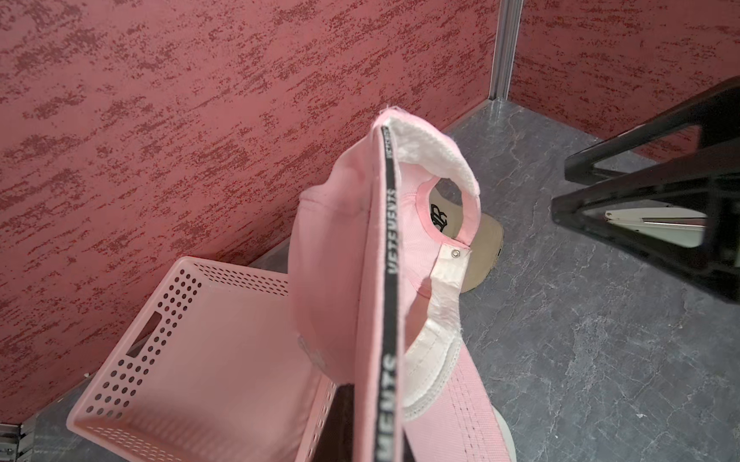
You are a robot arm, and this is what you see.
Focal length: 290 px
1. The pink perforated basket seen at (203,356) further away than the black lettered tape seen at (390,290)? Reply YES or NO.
YES
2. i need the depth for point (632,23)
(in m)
0.499 m
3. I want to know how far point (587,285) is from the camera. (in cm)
42.9 cm
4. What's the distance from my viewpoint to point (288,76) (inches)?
17.6 in
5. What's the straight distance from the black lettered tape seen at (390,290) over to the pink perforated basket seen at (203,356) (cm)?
51.7 cm
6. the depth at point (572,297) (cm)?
42.3 cm
